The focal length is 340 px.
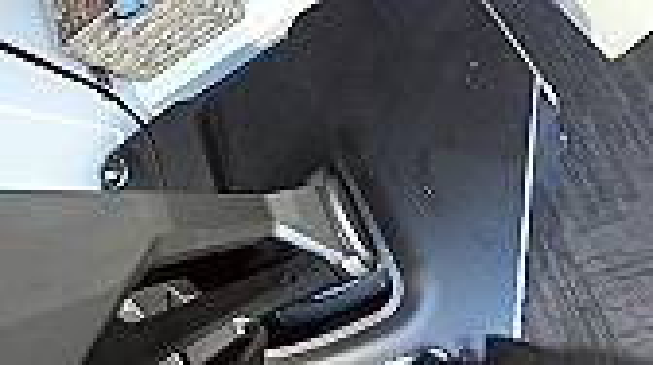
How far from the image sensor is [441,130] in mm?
395

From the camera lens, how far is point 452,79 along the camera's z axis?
399 millimetres

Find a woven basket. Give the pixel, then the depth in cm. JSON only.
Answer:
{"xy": [145, 33], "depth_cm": 66.2}

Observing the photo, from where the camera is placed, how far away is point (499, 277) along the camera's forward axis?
0.350 metres

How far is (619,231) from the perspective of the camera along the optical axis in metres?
0.566

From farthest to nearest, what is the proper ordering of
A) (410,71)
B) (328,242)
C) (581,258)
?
(581,258) > (410,71) > (328,242)

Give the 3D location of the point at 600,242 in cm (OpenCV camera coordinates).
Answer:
(48.2, 9.7, 57.5)

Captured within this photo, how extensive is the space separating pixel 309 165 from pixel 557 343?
539 millimetres

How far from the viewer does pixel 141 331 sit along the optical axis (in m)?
0.139

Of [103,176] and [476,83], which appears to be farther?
[103,176]

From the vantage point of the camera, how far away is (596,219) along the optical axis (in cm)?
57.8

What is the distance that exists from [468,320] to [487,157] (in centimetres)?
17.5

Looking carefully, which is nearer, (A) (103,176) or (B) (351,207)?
(B) (351,207)

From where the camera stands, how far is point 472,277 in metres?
0.359

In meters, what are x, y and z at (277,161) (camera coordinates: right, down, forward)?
(-0.059, -0.037, 0.505)

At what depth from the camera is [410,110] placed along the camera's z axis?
413 millimetres

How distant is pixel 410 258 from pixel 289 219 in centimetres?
17.4

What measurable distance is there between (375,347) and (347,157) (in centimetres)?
22.4
